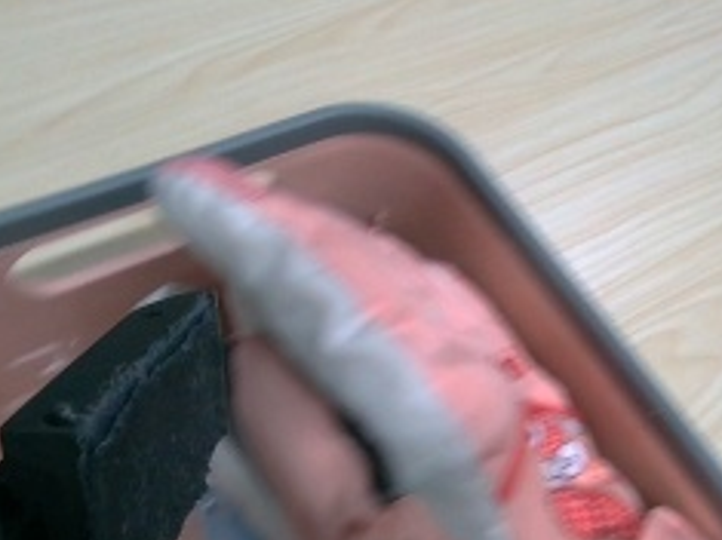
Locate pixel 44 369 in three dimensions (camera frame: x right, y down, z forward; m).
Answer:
(-0.106, 0.034, 0.235)

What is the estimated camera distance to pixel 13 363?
0.22m

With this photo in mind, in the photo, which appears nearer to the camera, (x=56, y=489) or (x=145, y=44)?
(x=56, y=489)

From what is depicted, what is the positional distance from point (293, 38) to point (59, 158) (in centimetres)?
13.7

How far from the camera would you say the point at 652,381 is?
0.18 meters

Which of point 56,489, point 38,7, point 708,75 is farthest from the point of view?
point 708,75

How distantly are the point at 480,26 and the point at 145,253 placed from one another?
0.863ft

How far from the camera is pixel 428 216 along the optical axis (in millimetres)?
241

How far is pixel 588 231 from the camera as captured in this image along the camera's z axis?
321 mm

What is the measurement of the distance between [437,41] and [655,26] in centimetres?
15.2

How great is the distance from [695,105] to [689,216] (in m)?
0.09

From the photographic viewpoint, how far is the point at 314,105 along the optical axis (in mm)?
347

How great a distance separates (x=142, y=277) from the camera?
0.742 feet

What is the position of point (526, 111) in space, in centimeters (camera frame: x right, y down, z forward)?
(9.2, -8.7, 36.1)

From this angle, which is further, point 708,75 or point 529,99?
point 708,75

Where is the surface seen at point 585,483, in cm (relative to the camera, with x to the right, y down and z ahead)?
(6.3, 6.0, 18.0)

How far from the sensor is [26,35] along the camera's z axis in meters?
0.35

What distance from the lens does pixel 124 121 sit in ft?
1.08

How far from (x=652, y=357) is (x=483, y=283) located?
0.11 m

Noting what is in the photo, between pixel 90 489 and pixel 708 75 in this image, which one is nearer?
pixel 90 489

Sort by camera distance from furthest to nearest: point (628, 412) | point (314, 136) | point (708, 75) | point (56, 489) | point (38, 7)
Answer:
point (708, 75), point (38, 7), point (314, 136), point (628, 412), point (56, 489)

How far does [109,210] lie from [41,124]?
0.15 m

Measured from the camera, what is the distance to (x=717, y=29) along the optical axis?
423mm
